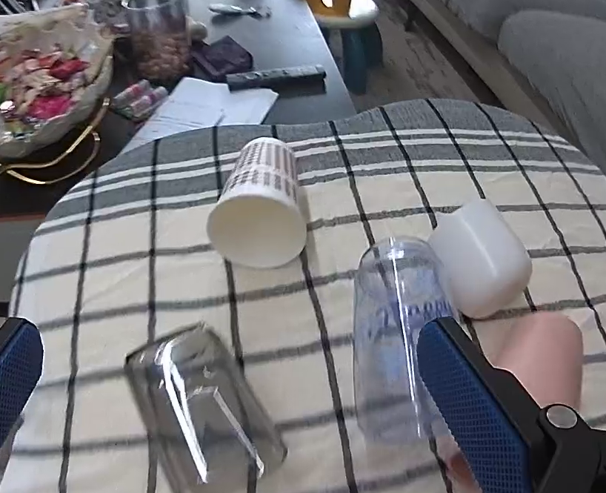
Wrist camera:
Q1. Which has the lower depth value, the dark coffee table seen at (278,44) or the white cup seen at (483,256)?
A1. The white cup.

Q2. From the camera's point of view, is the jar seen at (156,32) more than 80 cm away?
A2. No.

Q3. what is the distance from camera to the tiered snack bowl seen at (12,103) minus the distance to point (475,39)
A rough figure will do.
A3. -66 cm.

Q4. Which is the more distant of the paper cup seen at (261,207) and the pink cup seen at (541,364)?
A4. The paper cup.

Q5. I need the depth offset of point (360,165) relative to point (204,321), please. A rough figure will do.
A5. 11 cm.

